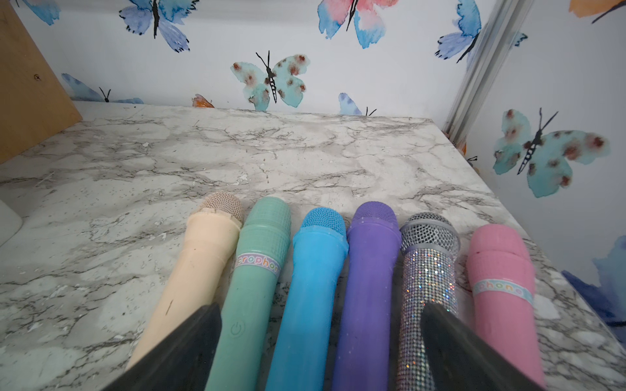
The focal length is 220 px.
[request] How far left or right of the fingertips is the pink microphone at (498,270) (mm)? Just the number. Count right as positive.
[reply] 144
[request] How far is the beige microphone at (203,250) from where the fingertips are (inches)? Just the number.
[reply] 4.6
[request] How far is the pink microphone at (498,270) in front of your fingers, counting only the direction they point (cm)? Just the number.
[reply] 6.8
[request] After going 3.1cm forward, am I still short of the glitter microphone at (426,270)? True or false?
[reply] True
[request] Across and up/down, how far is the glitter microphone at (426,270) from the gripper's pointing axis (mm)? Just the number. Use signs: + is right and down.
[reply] 86, 38
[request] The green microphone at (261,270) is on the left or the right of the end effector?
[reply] left
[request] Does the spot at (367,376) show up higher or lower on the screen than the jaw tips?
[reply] Lower
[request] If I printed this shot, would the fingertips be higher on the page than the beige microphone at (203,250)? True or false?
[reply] False
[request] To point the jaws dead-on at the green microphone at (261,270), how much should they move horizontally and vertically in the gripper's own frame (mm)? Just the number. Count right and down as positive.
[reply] -41, 34
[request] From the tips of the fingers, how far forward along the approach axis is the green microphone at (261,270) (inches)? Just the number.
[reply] 2.4
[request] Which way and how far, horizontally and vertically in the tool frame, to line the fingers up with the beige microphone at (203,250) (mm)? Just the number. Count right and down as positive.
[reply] -88, 25
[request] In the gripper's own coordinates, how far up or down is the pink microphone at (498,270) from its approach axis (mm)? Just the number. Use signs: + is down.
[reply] 40
